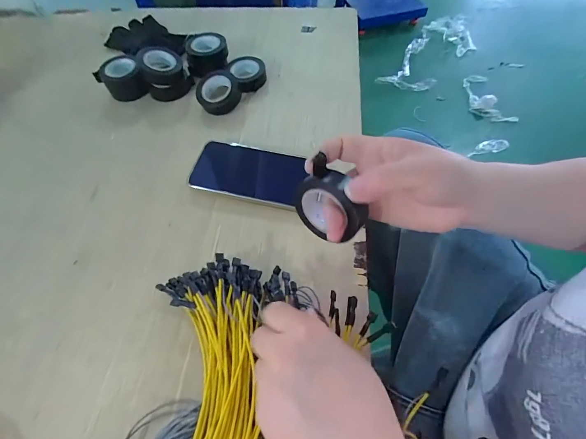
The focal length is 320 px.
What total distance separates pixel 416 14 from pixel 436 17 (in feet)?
0.462

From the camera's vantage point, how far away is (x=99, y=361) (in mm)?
305

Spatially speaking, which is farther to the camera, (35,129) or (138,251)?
(35,129)

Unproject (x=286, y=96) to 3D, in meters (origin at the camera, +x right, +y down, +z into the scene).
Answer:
(-0.010, -0.187, 0.486)

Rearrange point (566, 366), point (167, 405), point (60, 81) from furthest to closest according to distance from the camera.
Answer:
point (60, 81) → point (167, 405) → point (566, 366)

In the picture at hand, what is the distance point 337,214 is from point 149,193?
0.853 feet

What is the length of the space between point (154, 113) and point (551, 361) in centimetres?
50.6

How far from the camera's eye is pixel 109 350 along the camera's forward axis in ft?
1.014

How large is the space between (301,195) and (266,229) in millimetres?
103

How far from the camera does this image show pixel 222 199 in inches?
15.03

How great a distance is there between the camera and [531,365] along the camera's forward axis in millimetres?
225

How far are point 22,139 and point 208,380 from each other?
0.435 meters

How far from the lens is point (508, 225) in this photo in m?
0.272

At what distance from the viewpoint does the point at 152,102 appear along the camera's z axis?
47.3 centimetres

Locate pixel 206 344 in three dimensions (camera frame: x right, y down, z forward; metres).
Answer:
(-0.076, 0.111, 0.284)

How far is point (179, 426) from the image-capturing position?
0.252 m

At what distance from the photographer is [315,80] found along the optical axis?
0.500 metres

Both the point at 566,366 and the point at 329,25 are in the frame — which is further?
the point at 329,25

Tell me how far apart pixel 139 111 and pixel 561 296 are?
1.693 feet

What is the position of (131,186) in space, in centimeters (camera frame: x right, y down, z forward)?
(-20.2, -4.1, 39.8)

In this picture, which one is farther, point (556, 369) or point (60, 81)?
point (60, 81)

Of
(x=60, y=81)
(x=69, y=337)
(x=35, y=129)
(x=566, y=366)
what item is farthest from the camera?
(x=60, y=81)

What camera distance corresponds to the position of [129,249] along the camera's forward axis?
36.2 cm
